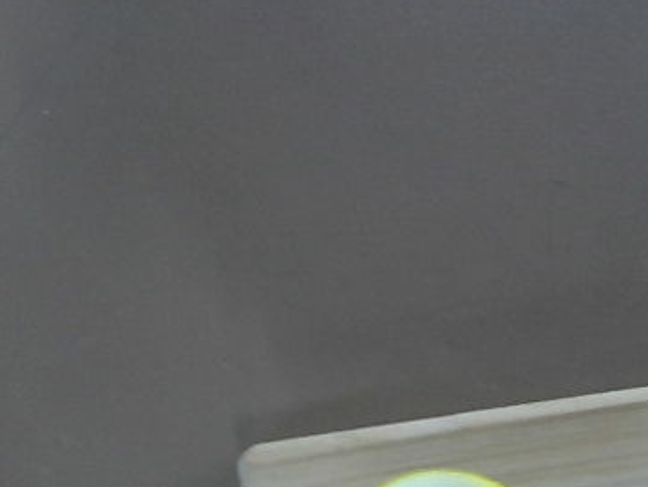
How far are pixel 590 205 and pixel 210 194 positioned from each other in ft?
0.40

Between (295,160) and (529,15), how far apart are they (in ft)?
0.29

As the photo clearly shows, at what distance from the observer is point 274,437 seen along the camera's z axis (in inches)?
10.76

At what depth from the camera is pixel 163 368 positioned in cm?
28.1

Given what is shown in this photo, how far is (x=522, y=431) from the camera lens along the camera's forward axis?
0.24 meters

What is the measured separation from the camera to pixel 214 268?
0.917 ft

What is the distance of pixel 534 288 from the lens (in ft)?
0.85

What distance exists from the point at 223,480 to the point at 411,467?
6.6cm

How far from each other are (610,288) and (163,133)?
0.506 feet

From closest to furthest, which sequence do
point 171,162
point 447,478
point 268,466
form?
point 447,478 < point 268,466 < point 171,162

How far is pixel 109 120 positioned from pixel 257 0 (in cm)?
6.5

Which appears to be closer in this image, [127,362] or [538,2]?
[538,2]

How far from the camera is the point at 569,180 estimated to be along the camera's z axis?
258 mm

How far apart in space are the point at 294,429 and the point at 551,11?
0.515 ft

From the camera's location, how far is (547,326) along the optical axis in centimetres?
25.8

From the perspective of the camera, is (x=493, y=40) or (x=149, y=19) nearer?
(x=493, y=40)

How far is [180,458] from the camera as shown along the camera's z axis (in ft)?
0.92

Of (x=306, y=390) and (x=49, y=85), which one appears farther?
(x=49, y=85)

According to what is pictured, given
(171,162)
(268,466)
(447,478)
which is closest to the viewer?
(447,478)

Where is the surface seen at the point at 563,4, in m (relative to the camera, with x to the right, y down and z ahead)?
(0.076, -0.076, 0.260)

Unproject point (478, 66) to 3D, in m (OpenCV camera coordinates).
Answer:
(0.050, -0.057, 0.265)

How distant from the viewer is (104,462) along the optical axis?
284mm

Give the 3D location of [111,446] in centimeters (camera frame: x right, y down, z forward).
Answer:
(-7.0, 6.7, 28.4)
